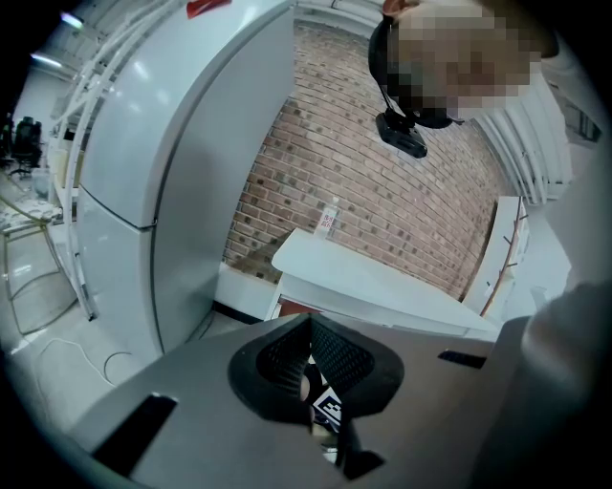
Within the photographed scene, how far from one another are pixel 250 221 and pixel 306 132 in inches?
23.57

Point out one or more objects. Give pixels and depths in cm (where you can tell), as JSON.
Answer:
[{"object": "brick wall", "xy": [382, 192], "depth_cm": 78.0}, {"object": "tall white cabinet", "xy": [173, 144]}]

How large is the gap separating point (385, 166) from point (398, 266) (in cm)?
65.7

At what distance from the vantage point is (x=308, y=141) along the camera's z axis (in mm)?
707

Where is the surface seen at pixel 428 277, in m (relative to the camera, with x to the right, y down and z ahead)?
(0.955, 0.275, 0.919)

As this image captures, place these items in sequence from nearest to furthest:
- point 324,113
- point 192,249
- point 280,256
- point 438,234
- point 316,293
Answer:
point 280,256
point 316,293
point 192,249
point 324,113
point 438,234

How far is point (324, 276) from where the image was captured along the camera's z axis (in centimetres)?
26.8

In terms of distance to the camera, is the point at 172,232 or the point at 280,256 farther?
the point at 172,232

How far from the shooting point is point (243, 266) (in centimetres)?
83.6

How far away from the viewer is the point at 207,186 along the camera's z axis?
0.394m

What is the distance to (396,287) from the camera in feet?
1.376

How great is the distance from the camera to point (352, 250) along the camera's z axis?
2.757ft

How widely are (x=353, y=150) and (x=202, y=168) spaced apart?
29.79 inches

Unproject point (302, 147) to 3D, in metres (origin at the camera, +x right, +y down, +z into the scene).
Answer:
(-0.024, -0.526, 0.713)

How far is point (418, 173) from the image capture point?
0.758 meters

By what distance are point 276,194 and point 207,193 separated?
402 mm

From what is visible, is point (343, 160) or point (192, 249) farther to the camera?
point (343, 160)

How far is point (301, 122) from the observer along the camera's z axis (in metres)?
0.680
